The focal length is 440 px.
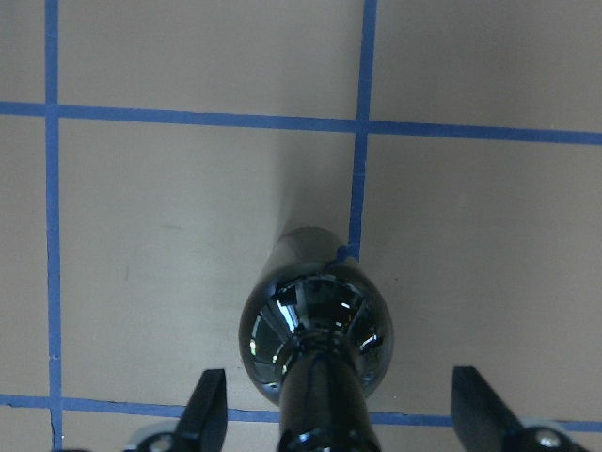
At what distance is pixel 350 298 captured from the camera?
19.1 centimetres

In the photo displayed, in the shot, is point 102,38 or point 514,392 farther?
point 514,392

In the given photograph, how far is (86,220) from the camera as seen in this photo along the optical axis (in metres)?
0.344

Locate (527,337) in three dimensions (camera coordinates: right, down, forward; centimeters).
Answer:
(18.4, 9.3, 35.9)

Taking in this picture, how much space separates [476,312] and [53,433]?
1.212 feet

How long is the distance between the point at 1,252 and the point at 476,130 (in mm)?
388

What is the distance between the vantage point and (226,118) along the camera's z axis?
0.335 meters

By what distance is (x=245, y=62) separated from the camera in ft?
1.084

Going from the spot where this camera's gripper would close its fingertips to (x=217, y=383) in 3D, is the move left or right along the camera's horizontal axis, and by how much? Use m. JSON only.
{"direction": "left", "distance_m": 0.039}

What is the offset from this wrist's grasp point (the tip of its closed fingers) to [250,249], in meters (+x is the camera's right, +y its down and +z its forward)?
(-0.055, -0.039, 0.188)

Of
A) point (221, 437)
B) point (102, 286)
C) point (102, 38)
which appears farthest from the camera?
point (102, 286)

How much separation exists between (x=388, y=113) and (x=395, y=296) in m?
0.145

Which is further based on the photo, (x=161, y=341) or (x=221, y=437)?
(x=161, y=341)

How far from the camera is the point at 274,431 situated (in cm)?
36.7

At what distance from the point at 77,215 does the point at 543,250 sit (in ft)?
1.224

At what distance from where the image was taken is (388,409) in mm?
366

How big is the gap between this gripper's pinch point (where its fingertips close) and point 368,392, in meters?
0.041

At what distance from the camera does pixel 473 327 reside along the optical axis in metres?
0.358

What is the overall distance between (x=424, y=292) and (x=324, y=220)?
0.329ft

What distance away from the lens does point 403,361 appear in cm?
36.1

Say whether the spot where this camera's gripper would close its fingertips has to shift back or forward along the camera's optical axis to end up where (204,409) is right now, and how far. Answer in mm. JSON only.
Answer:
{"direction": "back", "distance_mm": 38}

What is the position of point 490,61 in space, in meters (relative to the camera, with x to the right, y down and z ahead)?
(0.141, -0.125, 0.332)

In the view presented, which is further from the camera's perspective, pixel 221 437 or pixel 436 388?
pixel 436 388

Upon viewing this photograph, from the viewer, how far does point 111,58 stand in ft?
1.080

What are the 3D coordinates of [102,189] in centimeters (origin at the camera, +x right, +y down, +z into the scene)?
(-15.9, -2.8, 34.1)

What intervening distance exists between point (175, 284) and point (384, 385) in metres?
0.192

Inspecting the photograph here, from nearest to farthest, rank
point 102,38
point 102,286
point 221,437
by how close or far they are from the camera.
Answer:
point 221,437, point 102,38, point 102,286
